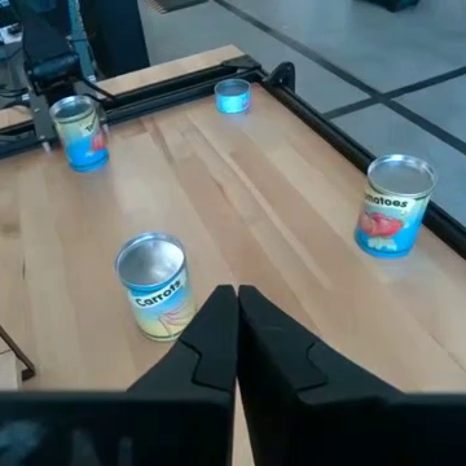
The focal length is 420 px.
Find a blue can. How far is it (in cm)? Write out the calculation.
Pixel: (77, 110)
Edges: (70, 95), (96, 169)
Size in the image = √((96 − 70)² + (169 − 95)²) = 78 px
True size ≈ 11.7 cm
Distance = focal length × true size / size in the image = 420 × 11.7 / 78 = 63.0 cm
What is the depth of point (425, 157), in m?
1.930
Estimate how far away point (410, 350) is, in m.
0.407
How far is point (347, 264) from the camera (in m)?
0.487
